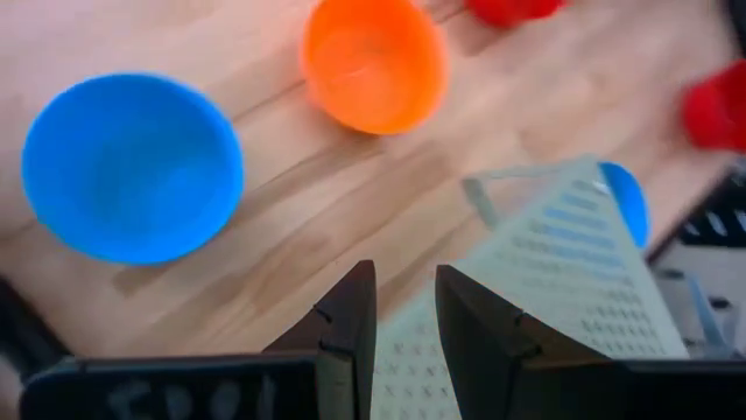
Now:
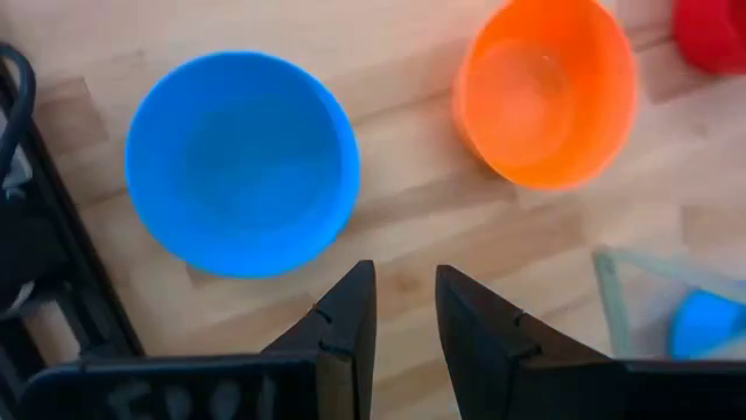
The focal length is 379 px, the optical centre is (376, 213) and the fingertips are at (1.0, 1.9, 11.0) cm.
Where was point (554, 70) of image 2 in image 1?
[380, 47]
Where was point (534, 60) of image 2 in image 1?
[360, 43]
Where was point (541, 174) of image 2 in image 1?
[394, 124]
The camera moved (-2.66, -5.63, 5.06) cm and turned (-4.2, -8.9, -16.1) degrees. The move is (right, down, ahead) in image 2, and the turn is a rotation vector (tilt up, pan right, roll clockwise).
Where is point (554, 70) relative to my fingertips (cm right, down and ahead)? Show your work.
In image 1: (380, 47)
Lens distortion: small
Without the rotation = (380, 47) rotated by (4.2, 8.9, 16.1) degrees = (493, 25)
Disparity in x = 493 - 554 = -61 px
Pixels from centre = 493 - 376 = 117 px
Depth = (focal length · move right - pixels from centre · move ahead) / disparity = (379 · (-2.66) - 117 · 5.06) / (-61) = (-1008.14 - 592.02) / (-61) = -1600.16 / (-61) = 26.2 cm
Right of the camera = (x - centre x) · depth / focal length = (554 - 376) · 26.2 / 379 = 12.3 cm
Down from the camera = (y - centre y) · depth / focal length = (70 - 213) · 26.2 / 379 = -9.9 cm
Offset = (right, down, depth) - fingertips = (12.3, -9.9, 26.2) - (1.0, 1.9, 11.0) = (11.3, -11.8, 15.2) cm
Between the fingers? no
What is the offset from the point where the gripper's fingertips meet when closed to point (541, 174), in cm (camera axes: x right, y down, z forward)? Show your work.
In image 1: (394, 124)
Lens distortion: small
Without the rotation = (394, 124) rotated by (4.2, 8.9, 16.1) degrees = (483, 109)
Disparity in y = 109 - 174 = -65 px
Pixels from centre = 109 - 213 = -104 px
Depth = (focal length · move down - pixels from centre · move ahead) / disparity = (379 · (-5.63) - (-104) · 5.06) / (-65) = (-2133.77 - (-526.24)) / (-65) = -1607.53 / (-65) = 24.7 cm
Right of the camera = (x - centre x) · depth / focal length = (541 - 376) · 24.7 / 379 = 10.8 cm
Down from the camera = (y - centre y) · depth / focal length = (174 - 213) · 24.7 / 379 = -2.5 cm
Offset = (right, down, depth) - fingertips = (10.8, -2.5, 24.7) - (1.0, 1.9, 11.0) = (9.8, -4.4, 13.7) cm
Between the fingers? no
